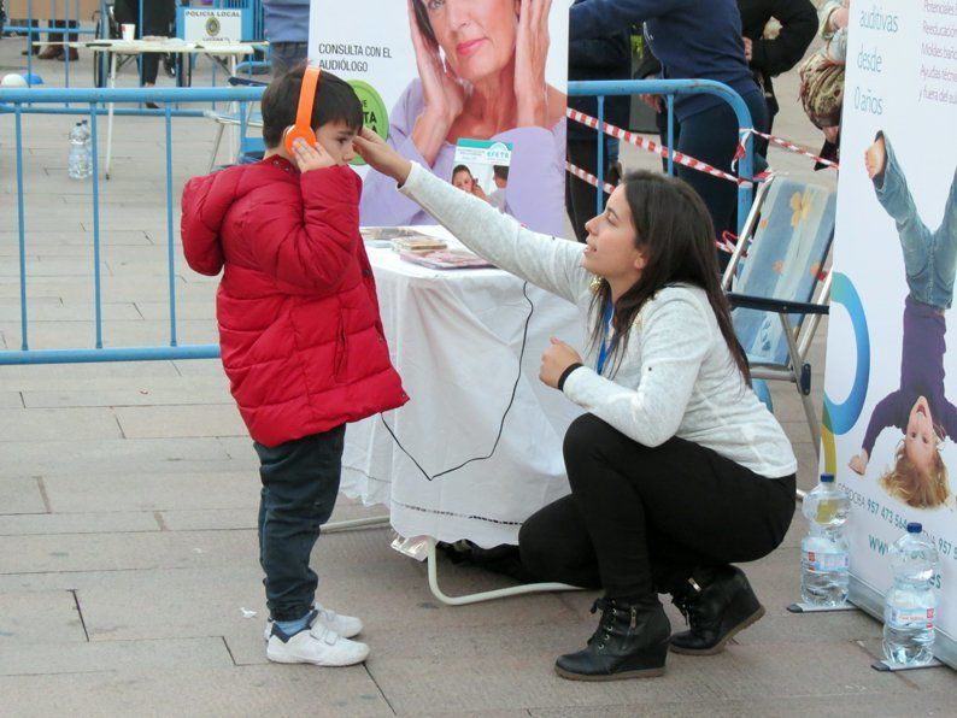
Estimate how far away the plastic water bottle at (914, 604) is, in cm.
368.2
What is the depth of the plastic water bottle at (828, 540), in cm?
407.8
